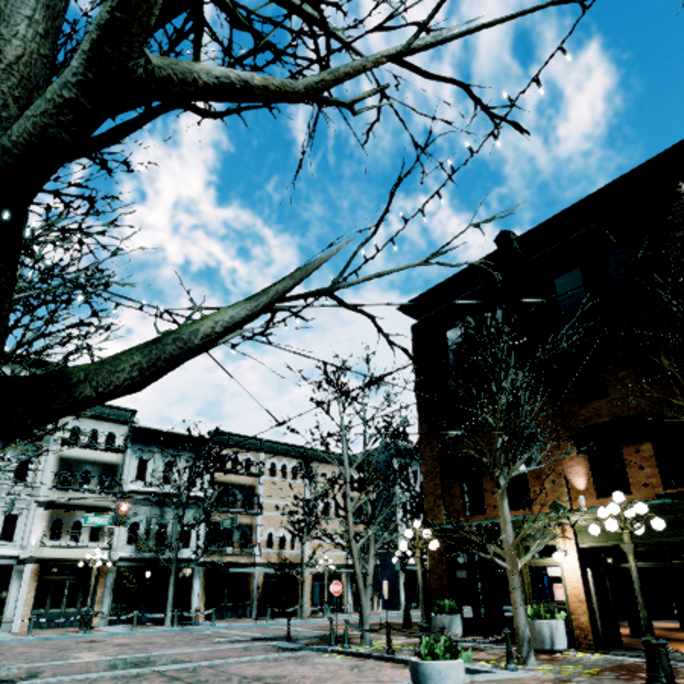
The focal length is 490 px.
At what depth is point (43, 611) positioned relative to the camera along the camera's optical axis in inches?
910

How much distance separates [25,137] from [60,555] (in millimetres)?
29956

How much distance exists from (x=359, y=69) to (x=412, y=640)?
19362mm

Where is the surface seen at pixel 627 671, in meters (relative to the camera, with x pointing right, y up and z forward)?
(6.59, -7.64, 10.50)

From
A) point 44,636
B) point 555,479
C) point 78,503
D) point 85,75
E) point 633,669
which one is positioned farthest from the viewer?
point 78,503

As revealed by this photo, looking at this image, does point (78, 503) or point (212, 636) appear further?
point (78, 503)

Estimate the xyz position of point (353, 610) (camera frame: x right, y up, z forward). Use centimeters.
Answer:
(90, -2039, 3462)

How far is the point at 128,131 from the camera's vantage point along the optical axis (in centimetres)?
160

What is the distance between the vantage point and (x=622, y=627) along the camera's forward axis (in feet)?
66.4

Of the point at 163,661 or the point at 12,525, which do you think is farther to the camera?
the point at 12,525

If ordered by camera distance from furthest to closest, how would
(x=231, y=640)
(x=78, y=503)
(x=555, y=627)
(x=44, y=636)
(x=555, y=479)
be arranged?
(x=78, y=503), (x=44, y=636), (x=231, y=640), (x=555, y=479), (x=555, y=627)

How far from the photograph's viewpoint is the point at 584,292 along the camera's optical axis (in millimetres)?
16875

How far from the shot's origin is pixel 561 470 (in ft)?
49.5

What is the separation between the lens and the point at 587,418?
1526 cm

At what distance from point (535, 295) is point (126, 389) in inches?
728

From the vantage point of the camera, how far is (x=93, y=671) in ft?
38.8

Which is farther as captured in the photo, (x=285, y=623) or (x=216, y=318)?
(x=285, y=623)

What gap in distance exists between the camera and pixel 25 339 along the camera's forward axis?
431 inches

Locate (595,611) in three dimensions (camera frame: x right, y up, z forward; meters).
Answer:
(7.45, -7.99, 13.55)

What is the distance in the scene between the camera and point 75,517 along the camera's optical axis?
25820mm

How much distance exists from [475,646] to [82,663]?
39.3ft

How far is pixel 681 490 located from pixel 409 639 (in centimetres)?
1069

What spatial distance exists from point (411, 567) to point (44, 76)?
41.9 m
